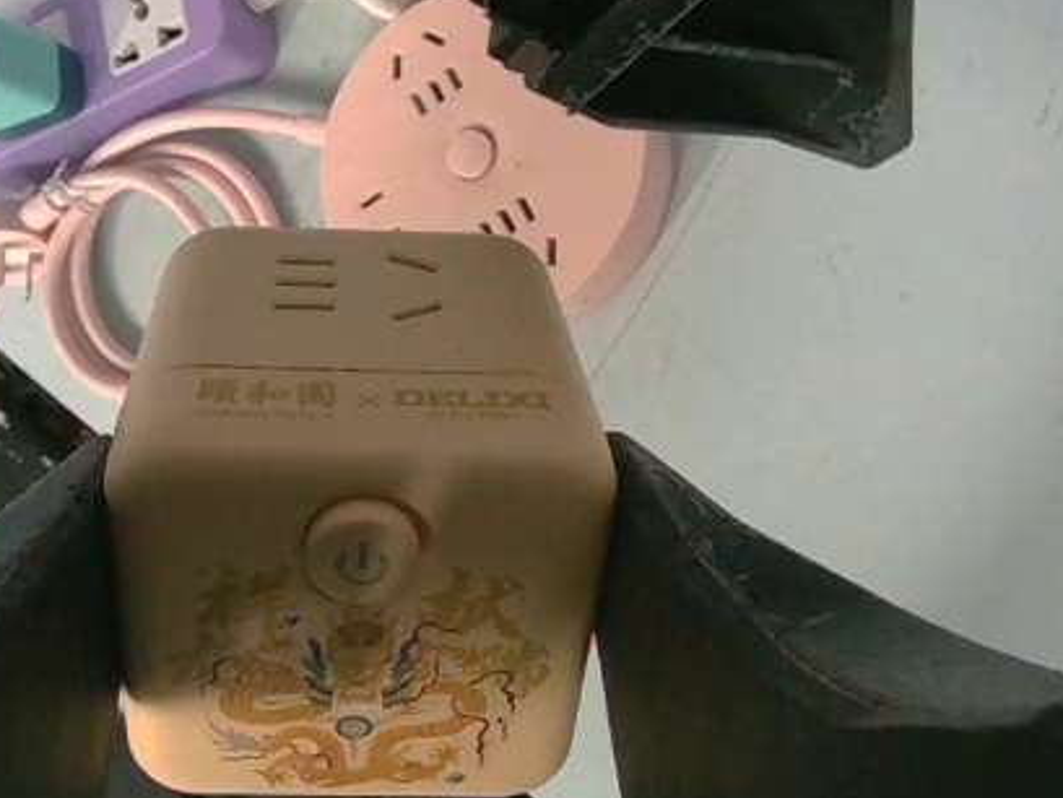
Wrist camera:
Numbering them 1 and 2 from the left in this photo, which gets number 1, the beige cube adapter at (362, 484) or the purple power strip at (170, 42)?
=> the purple power strip
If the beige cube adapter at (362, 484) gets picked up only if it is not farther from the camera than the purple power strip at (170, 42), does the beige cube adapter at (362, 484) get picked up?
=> yes
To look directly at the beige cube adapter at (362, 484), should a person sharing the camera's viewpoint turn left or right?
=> left
